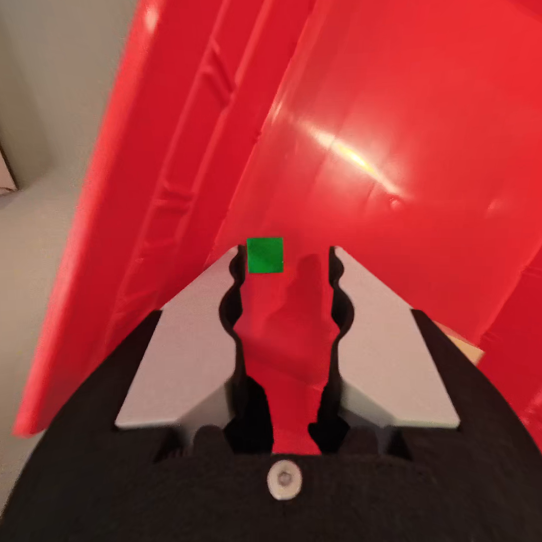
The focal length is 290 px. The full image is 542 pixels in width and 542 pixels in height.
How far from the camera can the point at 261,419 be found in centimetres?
16.1

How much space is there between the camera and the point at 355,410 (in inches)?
2.64

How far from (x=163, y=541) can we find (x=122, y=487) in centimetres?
1.2

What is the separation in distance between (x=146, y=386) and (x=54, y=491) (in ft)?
0.074

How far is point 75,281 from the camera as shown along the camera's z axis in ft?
0.295

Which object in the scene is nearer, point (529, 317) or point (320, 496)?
point (320, 496)

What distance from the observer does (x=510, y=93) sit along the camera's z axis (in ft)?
0.518

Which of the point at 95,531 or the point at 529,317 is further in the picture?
the point at 529,317

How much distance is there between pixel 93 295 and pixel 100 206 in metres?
0.031

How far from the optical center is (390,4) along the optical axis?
15.6cm

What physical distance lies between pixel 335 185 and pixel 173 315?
0.413 ft

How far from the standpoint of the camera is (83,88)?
0.179 meters

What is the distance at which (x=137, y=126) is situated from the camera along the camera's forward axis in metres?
0.085

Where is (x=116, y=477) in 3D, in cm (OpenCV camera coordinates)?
(-2.8, 3.8, 5.5)

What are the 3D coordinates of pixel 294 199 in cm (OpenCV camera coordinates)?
(1.6, -4.3, 17.8)

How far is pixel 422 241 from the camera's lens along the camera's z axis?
0.176 meters

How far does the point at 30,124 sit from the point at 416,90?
22.4 cm

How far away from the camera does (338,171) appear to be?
0.173 metres

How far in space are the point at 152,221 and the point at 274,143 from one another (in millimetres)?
96

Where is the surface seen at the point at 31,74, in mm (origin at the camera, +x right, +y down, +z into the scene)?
(-134, -111, 179)
